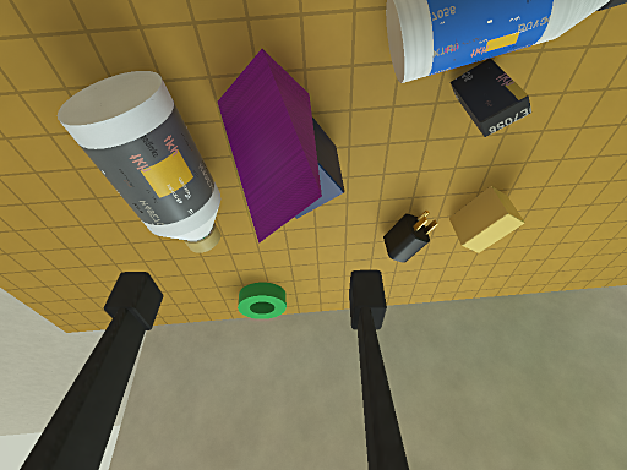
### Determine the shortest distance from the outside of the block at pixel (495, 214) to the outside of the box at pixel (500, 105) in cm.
Around 11 cm

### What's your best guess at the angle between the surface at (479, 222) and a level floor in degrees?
Around 90°

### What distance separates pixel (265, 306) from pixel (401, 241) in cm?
Around 21 cm

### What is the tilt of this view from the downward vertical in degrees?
Around 49°

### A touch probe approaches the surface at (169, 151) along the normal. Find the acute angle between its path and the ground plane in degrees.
Around 37°

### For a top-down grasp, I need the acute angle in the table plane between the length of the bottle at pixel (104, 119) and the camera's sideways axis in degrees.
Around 81°

